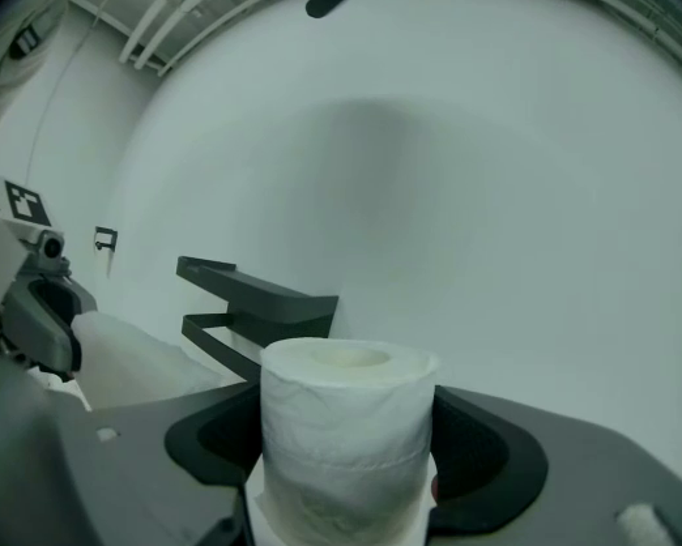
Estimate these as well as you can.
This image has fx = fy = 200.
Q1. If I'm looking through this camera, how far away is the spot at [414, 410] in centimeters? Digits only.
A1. 5.9

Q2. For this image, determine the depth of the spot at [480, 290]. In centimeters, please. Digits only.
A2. 17.0

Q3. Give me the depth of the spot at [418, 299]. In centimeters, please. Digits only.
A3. 19.0

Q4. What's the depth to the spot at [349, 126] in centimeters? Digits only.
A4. 23.6

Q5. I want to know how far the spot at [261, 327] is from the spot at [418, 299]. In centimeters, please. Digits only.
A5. 20.1

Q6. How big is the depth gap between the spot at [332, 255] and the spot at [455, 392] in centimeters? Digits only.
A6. 16.4

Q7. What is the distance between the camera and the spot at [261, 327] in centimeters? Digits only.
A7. 25.0

